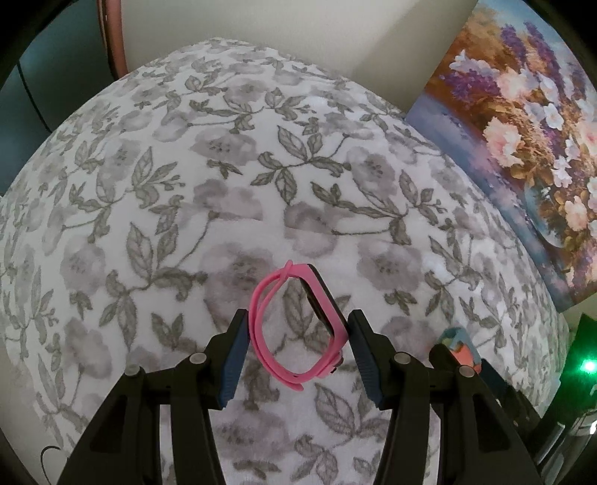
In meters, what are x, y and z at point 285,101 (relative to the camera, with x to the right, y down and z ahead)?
(-0.017, -0.210, 0.259)

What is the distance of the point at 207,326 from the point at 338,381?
11.1 cm

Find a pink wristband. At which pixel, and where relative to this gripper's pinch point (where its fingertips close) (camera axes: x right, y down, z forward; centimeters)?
(295, 328), offset (-0.1, 2.1, 3.9)

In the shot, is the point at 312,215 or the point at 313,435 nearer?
the point at 313,435

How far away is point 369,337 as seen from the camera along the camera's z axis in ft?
0.292

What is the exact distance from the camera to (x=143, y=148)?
0.199 m

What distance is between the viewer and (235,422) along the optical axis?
0.136 m

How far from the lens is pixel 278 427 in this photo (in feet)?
0.462

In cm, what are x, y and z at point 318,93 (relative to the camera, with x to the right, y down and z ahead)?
(3.1, -24.5, 28.0)

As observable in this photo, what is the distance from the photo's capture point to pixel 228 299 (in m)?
0.167

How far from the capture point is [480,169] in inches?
10.48

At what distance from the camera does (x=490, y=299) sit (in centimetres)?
21.5

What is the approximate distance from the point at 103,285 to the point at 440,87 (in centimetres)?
48.2

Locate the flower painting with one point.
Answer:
(530, 142)

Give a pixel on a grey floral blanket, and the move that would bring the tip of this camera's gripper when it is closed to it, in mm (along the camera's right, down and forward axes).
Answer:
(261, 157), offset (-36, -137, 87)

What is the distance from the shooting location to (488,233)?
25.3 centimetres

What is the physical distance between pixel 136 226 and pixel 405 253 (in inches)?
10.04

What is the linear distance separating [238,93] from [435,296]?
0.353 metres

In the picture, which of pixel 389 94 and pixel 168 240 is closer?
pixel 168 240

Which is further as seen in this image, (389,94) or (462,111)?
(389,94)
